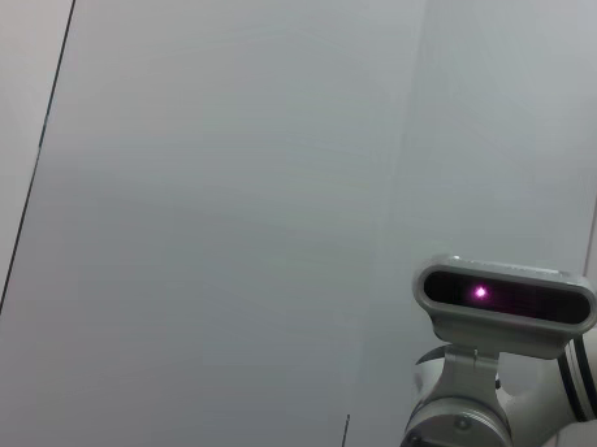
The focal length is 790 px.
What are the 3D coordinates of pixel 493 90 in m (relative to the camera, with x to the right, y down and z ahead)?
(0.306, -0.210, 1.267)

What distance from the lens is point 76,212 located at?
2.567 ft

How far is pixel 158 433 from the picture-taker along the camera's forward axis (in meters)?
0.747

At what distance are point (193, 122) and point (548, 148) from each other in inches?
25.81

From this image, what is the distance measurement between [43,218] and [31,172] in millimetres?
52

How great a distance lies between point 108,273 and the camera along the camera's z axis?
0.772m

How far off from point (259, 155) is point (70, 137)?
19.1 cm

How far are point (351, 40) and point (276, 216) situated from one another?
0.196m

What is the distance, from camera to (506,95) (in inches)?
49.73

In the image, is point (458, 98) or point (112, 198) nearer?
point (112, 198)

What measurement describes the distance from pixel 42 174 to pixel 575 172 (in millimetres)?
805

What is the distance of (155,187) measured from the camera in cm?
78.8

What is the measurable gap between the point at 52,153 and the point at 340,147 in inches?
11.35

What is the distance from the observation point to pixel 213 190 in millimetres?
788

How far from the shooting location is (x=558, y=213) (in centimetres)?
121.1

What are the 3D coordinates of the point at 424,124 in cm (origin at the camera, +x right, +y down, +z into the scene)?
(19.7, -15.6, 125.3)

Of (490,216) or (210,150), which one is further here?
(490,216)

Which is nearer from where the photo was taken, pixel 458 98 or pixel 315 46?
pixel 315 46

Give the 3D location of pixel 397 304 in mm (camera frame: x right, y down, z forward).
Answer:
(147, 121, 1178)

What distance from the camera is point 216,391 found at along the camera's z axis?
75.4 cm

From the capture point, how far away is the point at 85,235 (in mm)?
778
